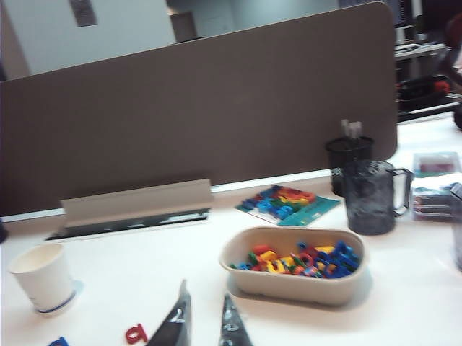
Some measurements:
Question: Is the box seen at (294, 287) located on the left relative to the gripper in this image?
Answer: no

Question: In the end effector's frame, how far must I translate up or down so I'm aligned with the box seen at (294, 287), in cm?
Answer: Shift 23.8 centimeters down.

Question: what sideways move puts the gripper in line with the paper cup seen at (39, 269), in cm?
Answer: 25.7 centimeters to the left.

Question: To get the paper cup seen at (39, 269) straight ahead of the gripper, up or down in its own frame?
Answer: You'd move down.

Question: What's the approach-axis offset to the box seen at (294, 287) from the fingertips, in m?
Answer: Around 0.198 meters forward.

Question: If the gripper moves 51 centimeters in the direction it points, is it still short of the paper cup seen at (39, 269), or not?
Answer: no

